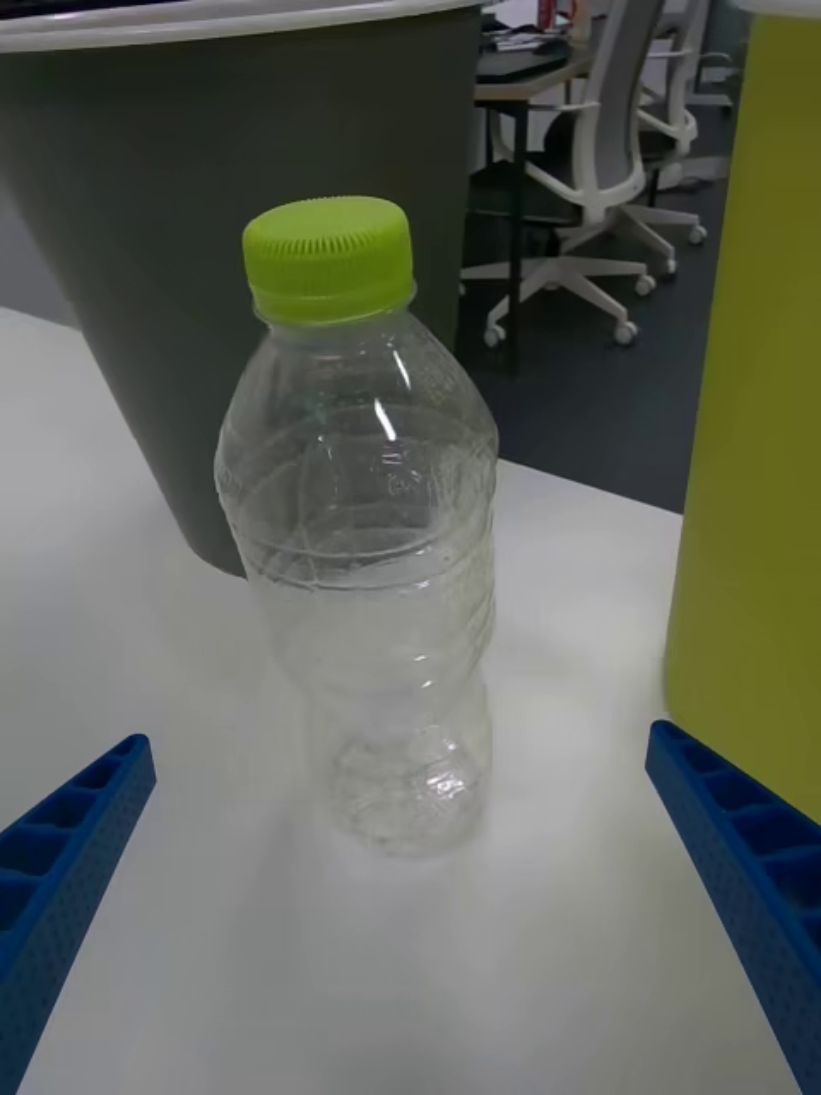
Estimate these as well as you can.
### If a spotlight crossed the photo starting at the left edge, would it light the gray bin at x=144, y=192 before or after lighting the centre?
before

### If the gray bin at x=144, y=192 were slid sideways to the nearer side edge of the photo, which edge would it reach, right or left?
left

